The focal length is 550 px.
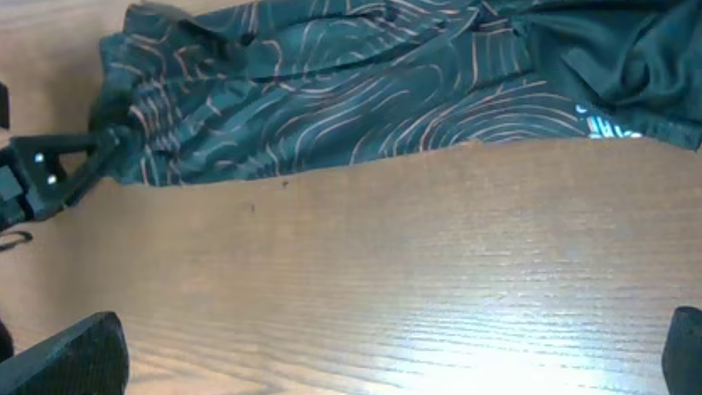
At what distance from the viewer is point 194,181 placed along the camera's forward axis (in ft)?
1.651

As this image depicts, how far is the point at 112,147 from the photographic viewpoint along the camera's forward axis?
513mm

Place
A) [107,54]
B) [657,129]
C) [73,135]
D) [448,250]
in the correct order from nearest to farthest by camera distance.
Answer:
[657,129]
[448,250]
[73,135]
[107,54]

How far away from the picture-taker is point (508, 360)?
360mm

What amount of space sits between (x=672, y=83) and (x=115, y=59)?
50.6cm

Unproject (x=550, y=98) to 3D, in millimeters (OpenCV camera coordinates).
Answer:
(126, -62, 333)

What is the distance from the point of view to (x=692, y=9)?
28.4 cm

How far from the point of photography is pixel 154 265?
529mm

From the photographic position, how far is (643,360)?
32.0 centimetres

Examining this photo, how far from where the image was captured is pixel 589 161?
0.339 m

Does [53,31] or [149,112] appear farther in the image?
[53,31]

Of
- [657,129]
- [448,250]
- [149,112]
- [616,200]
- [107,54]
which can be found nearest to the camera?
[657,129]

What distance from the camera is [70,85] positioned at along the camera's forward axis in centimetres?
61.2

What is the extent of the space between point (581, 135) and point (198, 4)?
1.233ft

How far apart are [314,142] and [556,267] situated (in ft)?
0.669

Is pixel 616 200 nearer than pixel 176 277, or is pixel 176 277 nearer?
pixel 616 200

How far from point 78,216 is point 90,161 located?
11.8 cm

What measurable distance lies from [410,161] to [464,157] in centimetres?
4.2

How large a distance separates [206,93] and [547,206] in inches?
12.24

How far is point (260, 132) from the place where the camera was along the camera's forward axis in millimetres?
465

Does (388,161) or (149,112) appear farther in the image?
(149,112)

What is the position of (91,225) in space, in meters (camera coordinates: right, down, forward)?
(-0.261, 0.027, 0.577)

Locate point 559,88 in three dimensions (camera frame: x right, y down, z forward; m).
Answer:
(0.129, -0.067, 0.326)
